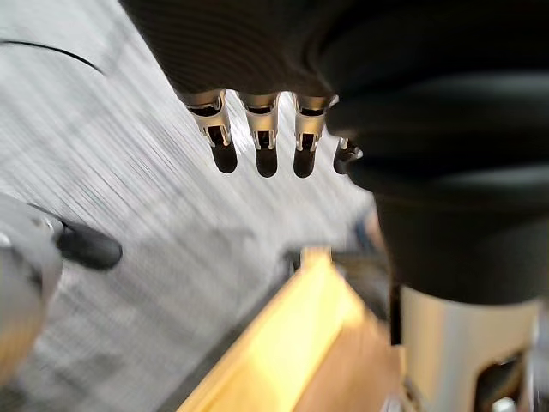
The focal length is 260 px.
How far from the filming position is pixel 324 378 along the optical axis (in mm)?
427

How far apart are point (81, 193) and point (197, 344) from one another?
38.9 cm

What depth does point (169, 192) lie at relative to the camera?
571mm

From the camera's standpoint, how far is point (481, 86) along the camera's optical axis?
4.2 cm

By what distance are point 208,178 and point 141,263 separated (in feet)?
0.774

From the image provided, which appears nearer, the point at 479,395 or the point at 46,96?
the point at 479,395

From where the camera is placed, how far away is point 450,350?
86 millimetres

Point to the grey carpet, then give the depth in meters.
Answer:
(129, 190), 0.537 meters

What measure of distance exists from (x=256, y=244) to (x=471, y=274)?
2.003 ft

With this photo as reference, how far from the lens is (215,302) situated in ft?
1.963

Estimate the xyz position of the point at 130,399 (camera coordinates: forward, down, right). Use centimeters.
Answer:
(50.2, 35.9, -29.5)

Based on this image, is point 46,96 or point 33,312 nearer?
point 33,312

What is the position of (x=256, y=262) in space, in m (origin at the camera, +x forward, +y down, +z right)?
(0.657, 0.121, -0.066)

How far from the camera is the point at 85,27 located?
0.514 meters

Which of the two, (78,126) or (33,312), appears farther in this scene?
(78,126)

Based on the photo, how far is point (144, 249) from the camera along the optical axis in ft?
1.763

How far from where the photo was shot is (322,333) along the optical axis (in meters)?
0.474

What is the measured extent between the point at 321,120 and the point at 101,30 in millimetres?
647
